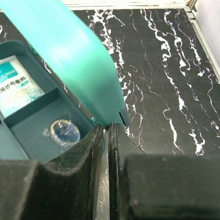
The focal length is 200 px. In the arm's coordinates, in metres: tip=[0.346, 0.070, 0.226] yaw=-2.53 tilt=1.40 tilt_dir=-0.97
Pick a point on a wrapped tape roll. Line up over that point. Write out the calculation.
Wrapped tape roll: at (64, 131)
Going straight down, the gripper lands at: (105, 126)
Gap right in the picture ≈ -0.046 m
Gap up in the picture ≈ 0.032 m, ignoring height (the point only appears below the landing spot because of the viewpoint)
Picture right, in the arm's axes = (cos(yaw), sin(yaw)) = (cos(-2.53), sin(-2.53)) = (-0.819, -0.574)
Picture up, in the arm's axes = (-sin(yaw), cos(yaw)) = (0.574, -0.819)
Move = gap right × picture right + gap up × picture up = -0.046 × (-0.819, -0.574) + 0.032 × (0.574, -0.819) = (0.056, 0.000) m
New position = tip + move = (0.346, 0.070) + (0.056, 0.000) = (0.402, 0.070) m
Length of the move = √(0.056² + 0.000²) = 0.056 m
Lined up before moving (within 0.02 m)? 0.056 ≥ 0.02, so no
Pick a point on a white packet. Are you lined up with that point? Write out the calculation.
White packet: at (9, 81)
Going straight down, the gripper lands at: (105, 126)
Gap right in the picture ≈ -0.128 m
Gap up in the picture ≈ 0.105 m
Picture right, in the arm's axes = (cos(yaw), sin(yaw)) = (cos(-2.53), sin(-2.53)) = (-0.819, -0.574)
Picture up, in the arm's axes = (-sin(yaw), cos(yaw)) = (0.574, -0.819)
Move = gap right × picture right + gap up × picture up = -0.128 × (-0.819, -0.574) + 0.105 × (0.574, -0.819) = (0.165, -0.013) m
New position = tip + move = (0.346, 0.070) + (0.165, -0.013) = (0.511, 0.057) m
Length of the move = √(0.165² + (-0.013)²) = 0.166 m
Lined up (within 0.02 m)? 0.166 ≥ 0.02, so no
